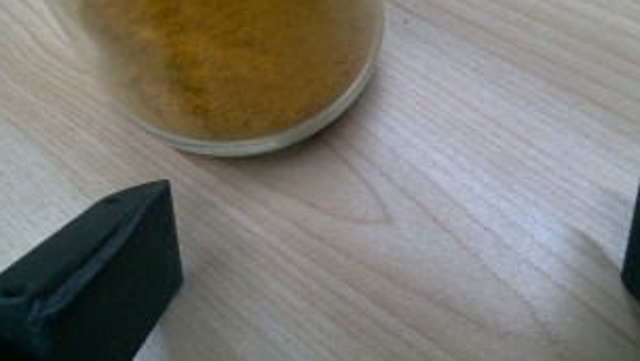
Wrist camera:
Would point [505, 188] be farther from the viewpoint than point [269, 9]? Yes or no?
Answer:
yes
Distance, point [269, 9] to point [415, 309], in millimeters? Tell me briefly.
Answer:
About 67 millimetres apart.
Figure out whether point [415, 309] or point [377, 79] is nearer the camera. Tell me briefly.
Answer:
That would be point [415, 309].
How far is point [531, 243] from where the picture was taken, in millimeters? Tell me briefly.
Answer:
Point [531, 243] sits about 101 millimetres away.
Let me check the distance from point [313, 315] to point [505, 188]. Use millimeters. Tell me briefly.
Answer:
Looks like 53 millimetres.
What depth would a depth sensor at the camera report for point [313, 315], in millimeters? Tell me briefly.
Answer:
About 99 millimetres.
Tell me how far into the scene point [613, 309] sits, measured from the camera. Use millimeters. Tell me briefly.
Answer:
Looks like 94 millimetres.
